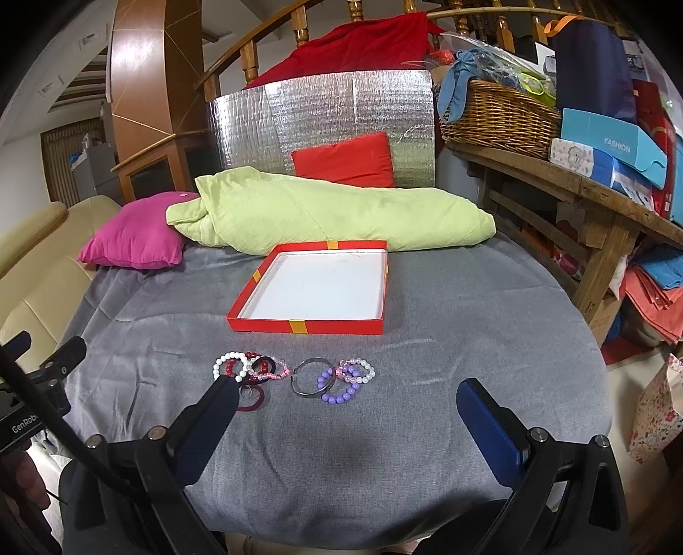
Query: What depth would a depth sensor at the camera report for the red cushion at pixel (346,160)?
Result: Roughly 0.950 m.
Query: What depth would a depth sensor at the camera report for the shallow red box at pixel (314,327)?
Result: Roughly 0.390 m.
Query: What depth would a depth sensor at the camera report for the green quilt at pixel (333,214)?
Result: Roughly 0.571 m.
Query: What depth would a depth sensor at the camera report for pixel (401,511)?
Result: Roughly 0.200 m.
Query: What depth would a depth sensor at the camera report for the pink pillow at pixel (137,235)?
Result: Roughly 0.575 m.
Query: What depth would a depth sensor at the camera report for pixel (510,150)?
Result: Roughly 0.562 m.
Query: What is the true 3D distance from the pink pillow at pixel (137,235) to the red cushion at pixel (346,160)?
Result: Roughly 0.812 m.
